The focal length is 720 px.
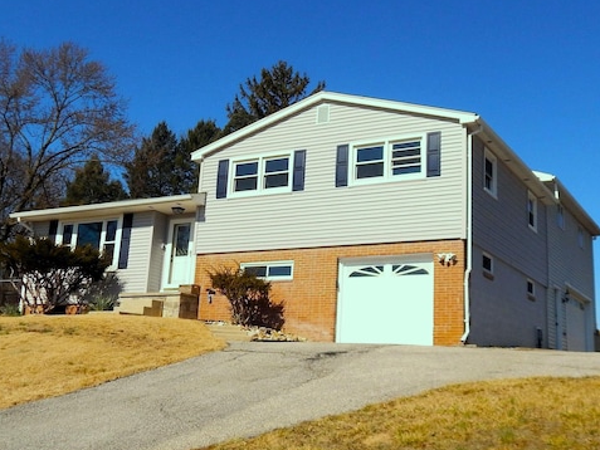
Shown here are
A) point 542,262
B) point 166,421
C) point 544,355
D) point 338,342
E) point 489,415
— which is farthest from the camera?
point 542,262

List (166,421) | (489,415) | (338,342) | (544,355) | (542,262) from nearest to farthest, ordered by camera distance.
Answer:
1. (489,415)
2. (166,421)
3. (544,355)
4. (338,342)
5. (542,262)

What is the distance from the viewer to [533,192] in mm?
21726

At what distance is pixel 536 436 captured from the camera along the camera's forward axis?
22.4 feet

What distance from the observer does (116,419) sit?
959cm

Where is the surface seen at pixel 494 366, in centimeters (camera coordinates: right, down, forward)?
(311, 226, 1148)

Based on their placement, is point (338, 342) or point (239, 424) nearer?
point (239, 424)

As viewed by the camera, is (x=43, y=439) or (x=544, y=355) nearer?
(x=43, y=439)

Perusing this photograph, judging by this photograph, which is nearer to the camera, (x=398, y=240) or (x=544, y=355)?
(x=544, y=355)

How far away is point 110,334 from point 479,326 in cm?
819

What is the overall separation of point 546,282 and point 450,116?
7801 millimetres

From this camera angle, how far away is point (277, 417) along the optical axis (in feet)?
29.2

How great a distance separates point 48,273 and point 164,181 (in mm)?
22330

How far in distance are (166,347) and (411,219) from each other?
6.46m

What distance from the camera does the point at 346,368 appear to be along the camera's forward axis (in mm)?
11815

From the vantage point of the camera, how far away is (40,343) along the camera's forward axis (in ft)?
46.7

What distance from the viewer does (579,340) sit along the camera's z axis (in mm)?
25678

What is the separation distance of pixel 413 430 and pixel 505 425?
925 mm

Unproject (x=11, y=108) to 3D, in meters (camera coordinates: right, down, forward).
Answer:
(-12.99, -5.25, 32.64)

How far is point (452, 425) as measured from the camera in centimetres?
749

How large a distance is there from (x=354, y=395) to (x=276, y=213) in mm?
9685

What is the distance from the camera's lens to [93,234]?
901 inches

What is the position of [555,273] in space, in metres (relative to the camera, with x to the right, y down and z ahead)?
(8.20, 1.56, 23.16)
